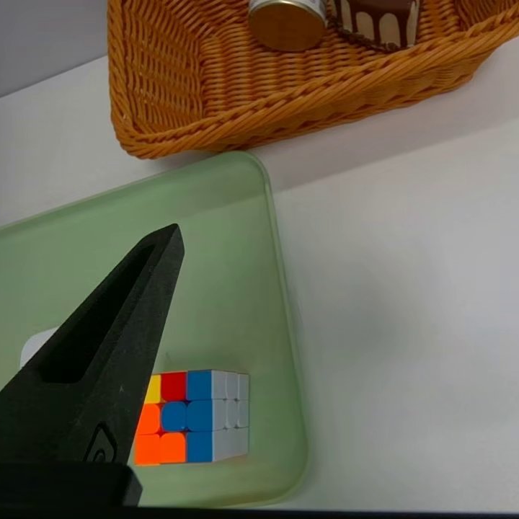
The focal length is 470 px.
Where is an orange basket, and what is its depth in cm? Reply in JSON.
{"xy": [210, 92], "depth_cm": 41.0}
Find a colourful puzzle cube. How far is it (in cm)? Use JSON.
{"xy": [191, 431], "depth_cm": 28.8}
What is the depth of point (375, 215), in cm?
35.3
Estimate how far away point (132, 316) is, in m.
0.087
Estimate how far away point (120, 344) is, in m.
0.082
